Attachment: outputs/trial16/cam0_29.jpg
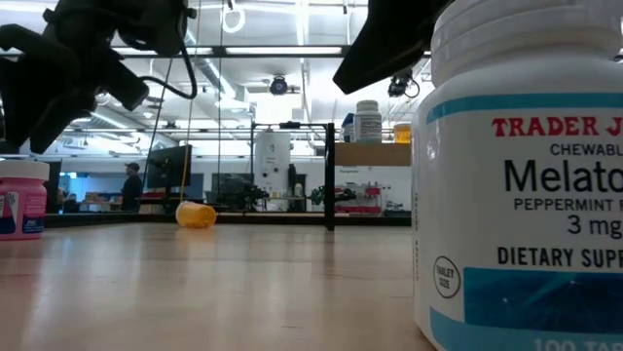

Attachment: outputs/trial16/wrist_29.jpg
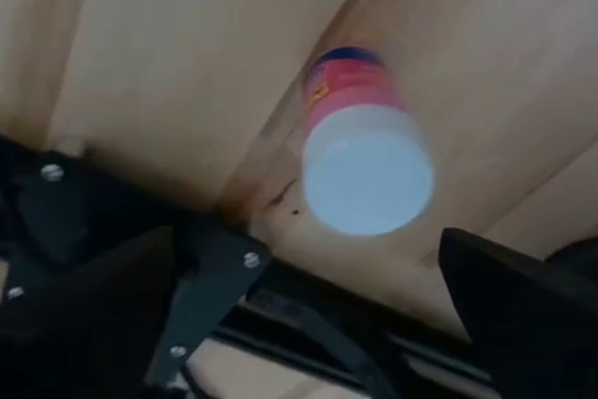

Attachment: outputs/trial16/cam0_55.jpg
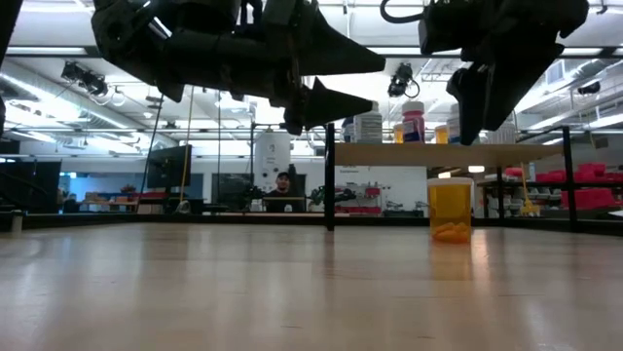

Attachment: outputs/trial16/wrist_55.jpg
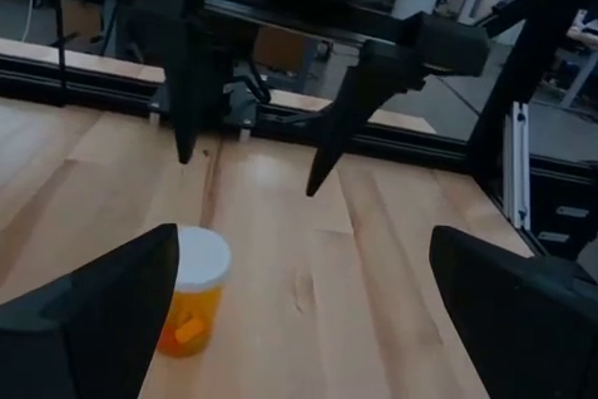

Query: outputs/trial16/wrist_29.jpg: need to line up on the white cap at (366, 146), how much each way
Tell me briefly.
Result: About 15 millimetres right and 24 millimetres up.
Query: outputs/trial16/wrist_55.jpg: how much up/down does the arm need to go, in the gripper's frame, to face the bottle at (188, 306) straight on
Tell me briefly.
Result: A correction of 83 millimetres down.
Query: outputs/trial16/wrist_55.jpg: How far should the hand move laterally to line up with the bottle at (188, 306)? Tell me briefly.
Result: About 57 millimetres left.
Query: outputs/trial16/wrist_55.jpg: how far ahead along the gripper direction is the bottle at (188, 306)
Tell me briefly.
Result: About 82 millimetres.
